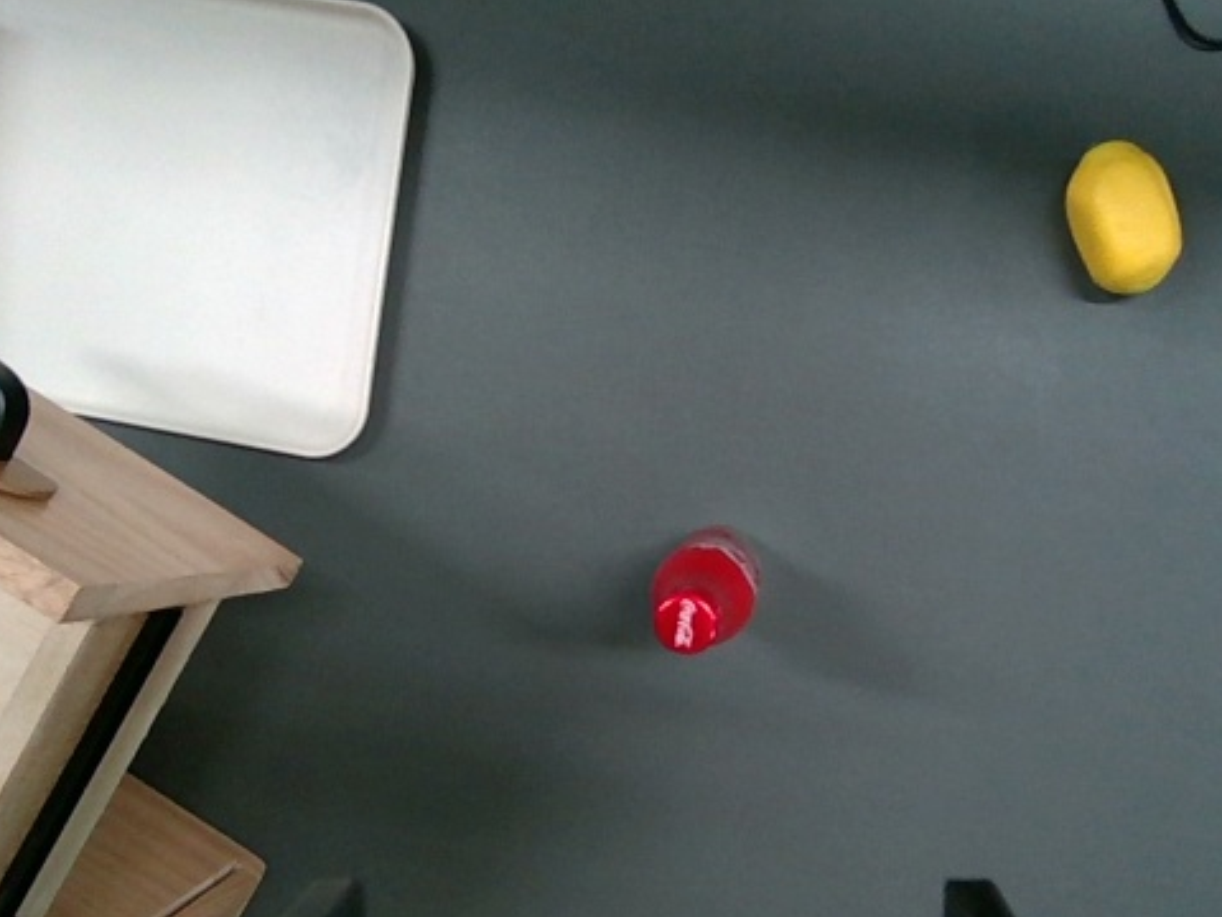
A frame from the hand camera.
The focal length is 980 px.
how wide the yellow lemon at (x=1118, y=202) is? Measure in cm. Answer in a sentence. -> The yellow lemon at (x=1118, y=202) is approximately 5.3 centimetres in width.
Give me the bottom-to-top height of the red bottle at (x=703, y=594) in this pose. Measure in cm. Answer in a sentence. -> In this pose, the height of the red bottle at (x=703, y=594) is 18.9 centimetres.
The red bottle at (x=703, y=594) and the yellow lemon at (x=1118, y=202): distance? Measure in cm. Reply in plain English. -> Straight-line distance, the red bottle at (x=703, y=594) to the yellow lemon at (x=1118, y=202): 32.5 centimetres.
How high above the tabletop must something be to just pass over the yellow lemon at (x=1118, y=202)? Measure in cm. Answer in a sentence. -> The top of the yellow lemon at (x=1118, y=202) is 3.7 centimetres above the tabletop.
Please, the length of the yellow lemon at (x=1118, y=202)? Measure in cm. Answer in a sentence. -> Judging from the image, the yellow lemon at (x=1118, y=202) is about 8.3 centimetres long.
